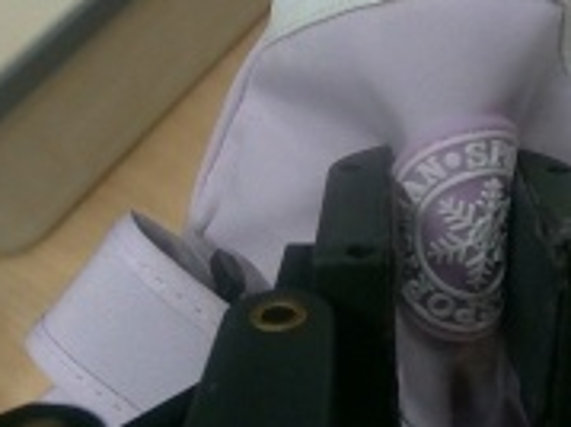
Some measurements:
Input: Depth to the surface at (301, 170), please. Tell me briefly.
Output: Depth: 11.1 centimetres.
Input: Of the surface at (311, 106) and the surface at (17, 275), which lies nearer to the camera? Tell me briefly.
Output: The nearer one is the surface at (311, 106).
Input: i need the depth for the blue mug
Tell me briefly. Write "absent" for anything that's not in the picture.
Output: absent
